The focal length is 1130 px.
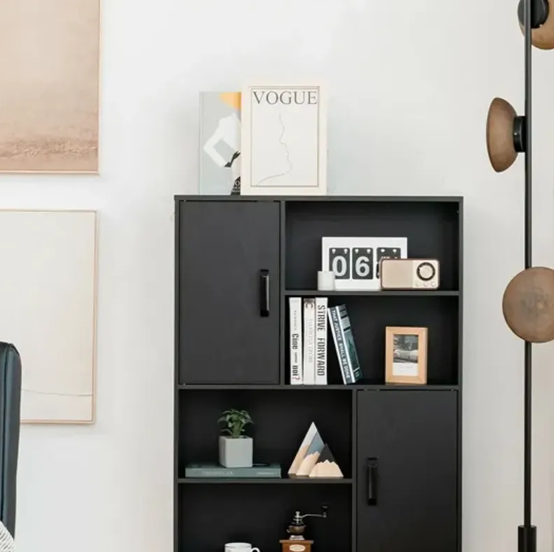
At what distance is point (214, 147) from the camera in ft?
12.4

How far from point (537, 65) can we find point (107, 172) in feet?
5.01

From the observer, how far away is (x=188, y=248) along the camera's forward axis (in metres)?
3.63

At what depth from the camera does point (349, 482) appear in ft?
11.9

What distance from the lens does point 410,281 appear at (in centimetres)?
363

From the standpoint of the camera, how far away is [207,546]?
3.80m

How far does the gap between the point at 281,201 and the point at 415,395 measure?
759 mm

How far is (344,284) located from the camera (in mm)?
3748

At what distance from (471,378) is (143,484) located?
1.19 m

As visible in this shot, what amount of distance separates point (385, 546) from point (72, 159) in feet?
5.49

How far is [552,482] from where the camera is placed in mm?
3589

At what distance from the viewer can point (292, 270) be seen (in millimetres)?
3879

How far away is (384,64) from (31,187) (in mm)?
1288

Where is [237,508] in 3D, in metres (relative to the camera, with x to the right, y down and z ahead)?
(-0.14, 0.79, 3.82)

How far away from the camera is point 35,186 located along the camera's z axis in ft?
12.9

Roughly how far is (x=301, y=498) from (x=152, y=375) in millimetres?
669

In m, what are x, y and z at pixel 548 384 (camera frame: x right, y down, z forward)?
(0.93, 0.37, 3.82)

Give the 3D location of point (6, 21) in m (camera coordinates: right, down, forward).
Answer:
(-0.92, -0.87, 3.93)
